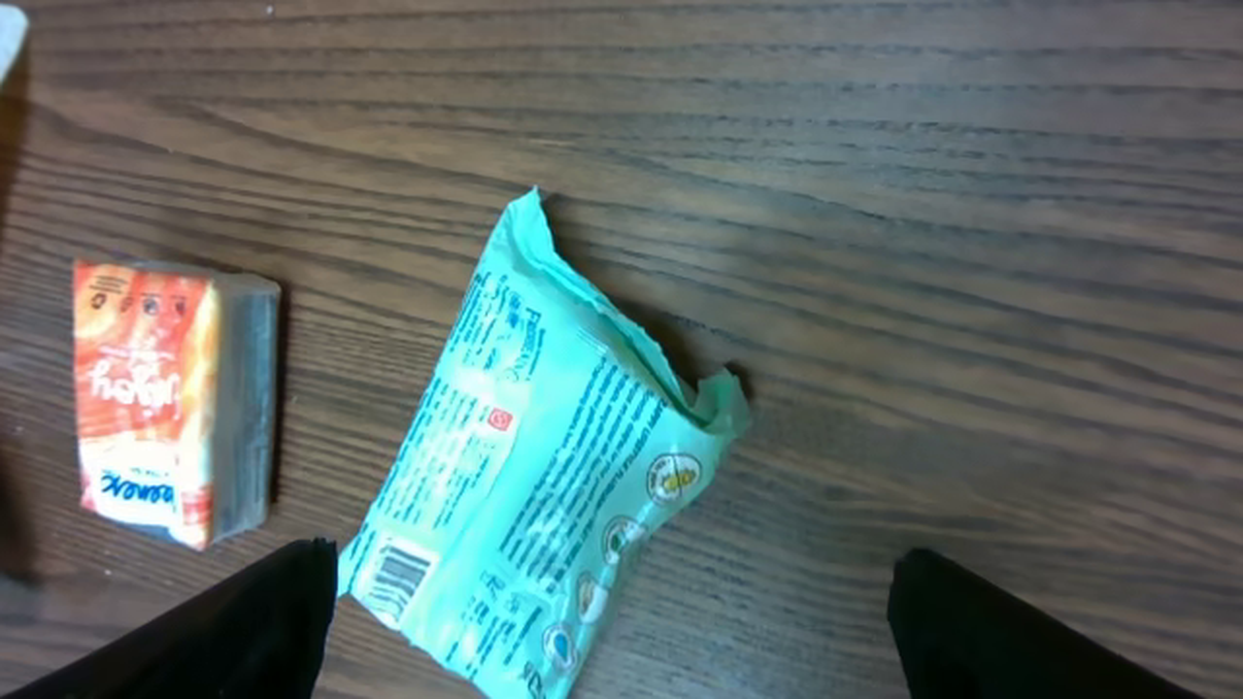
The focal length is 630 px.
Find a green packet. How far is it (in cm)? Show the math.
Pixel: (568, 445)
Endpoints: (427, 386), (650, 535)
Apparent span = sqrt((650 - 427)^2 + (535 - 386)^2) = 268 px
True span: about 6.2 cm
Distance from the camera = focal length * true span / apparent span = 630 * 6.2 / 268 = 14.6 cm
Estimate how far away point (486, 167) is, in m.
0.17
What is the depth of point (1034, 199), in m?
0.14
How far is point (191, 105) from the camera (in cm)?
18.7
